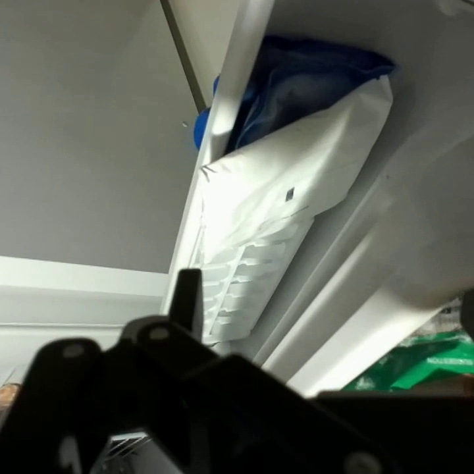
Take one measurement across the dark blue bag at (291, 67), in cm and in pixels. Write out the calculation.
True span ≈ 5.7 cm
Edges: (277, 36), (312, 113)
Apparent span = √((312 − 277)² + (113 − 36)²) = 85 px
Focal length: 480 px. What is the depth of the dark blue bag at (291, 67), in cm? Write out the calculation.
Distance from the camera = focal length × true span ÷ apparent span = 480 × 5.7 ÷ 85 = 32.2 cm
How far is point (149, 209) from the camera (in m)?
0.783
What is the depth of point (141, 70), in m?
1.029
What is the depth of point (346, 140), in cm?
32.3
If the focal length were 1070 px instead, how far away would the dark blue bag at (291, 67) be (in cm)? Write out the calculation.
Distance from the camera = focal length × true span ÷ apparent span = 1070 × 5.7 ÷ 85 = 71.8 cm
